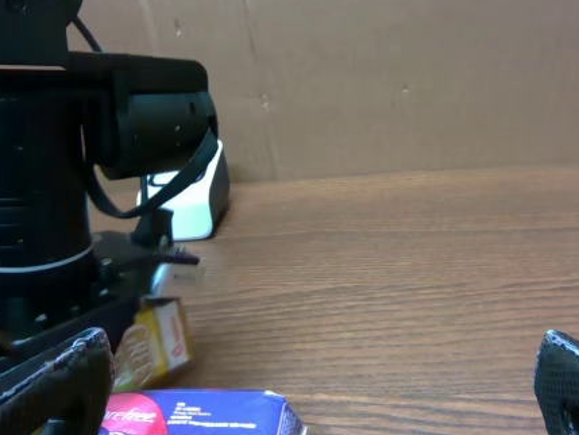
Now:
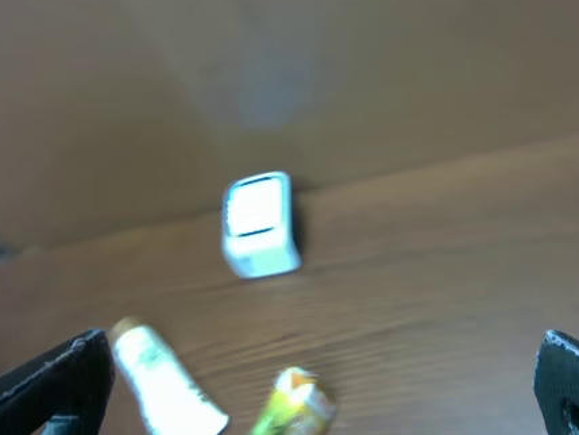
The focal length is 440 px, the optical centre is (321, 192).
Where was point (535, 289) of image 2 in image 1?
[468, 269]
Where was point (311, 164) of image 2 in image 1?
[252, 151]
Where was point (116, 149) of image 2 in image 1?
hidden
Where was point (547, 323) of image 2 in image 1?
[479, 296]
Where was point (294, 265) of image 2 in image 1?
[206, 234]
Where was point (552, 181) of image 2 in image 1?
[493, 193]
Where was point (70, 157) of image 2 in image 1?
out of view
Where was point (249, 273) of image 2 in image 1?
hidden
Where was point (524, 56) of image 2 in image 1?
[478, 71]
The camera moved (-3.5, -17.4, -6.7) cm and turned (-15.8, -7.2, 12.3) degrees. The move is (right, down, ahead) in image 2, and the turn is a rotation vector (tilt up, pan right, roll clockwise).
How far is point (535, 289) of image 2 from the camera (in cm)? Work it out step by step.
Same point in image 1: (468, 269)
Lens distortion: small
Without the rotation = (468, 269) rotated by (15.8, 7.2, -12.3) degrees = (533, 107)
Disparity in y = 107 − 289 = -182 px
Pixels from centre = 107 − 192 = -85 px
Depth = (focal length × move down − pixels from centre × move ahead) ÷ disparity = (440 × (-17.4) − (-85) × (-6.7)) ÷ (-182) = (-7656 − 569.5) ÷ (-182) = -8225.5 ÷ (-182) = 45.2 cm
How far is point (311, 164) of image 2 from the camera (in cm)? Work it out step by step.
Same point in image 1: (252, 151)
Lens distortion: small
Without the rotation = (252, 151) rotated by (15.8, 7.2, -12.3) degrees = (284, 35)
Disparity in y = 35 − 164 = -129 px
Pixels from centre = 35 − 192 = -157 px
Depth = (focal length × move down − pixels from centre × move ahead) ÷ disparity = (440 × (-17.4) − (-157) × (-6.7)) ÷ (-129) = (-7656 − 1051.9) ÷ (-129) = -8707.9 ÷ (-129) = 67.5 cm
